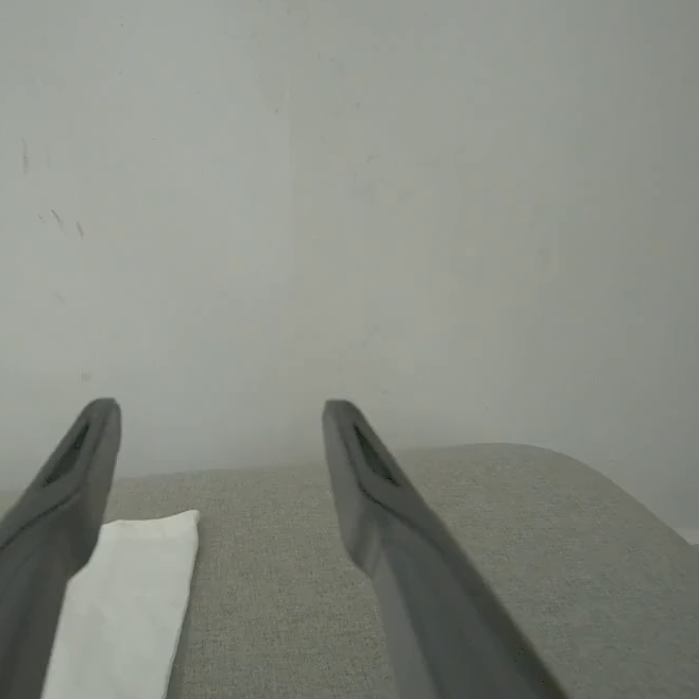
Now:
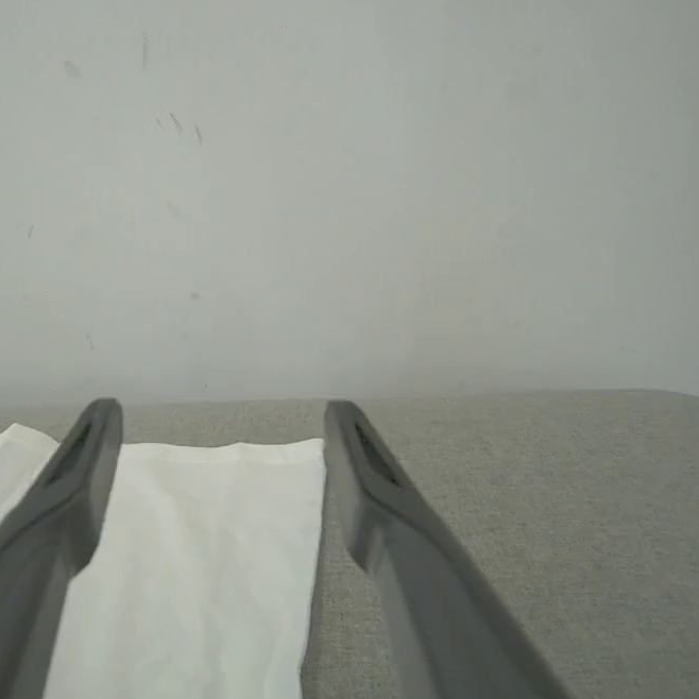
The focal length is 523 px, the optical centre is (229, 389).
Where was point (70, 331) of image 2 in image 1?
out of view
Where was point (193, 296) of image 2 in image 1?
[84, 378]
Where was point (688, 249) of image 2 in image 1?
[517, 319]
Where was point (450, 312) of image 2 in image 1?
[324, 383]
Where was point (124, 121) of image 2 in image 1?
[8, 218]
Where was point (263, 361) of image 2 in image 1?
[157, 437]
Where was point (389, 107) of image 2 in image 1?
[249, 207]
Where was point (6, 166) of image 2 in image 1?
out of view
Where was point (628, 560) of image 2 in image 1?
hidden
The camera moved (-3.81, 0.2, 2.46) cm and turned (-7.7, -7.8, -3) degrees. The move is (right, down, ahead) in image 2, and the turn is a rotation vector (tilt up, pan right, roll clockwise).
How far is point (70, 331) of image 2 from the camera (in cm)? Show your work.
Match in image 1: out of view, so can't triangulate
Estimated depth ≈ 57.9 cm
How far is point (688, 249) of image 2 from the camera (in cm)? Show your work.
Match in image 1: (517, 319)
Lens distortion: too large to triangulate
Estimated depth ≈ 45.4 cm
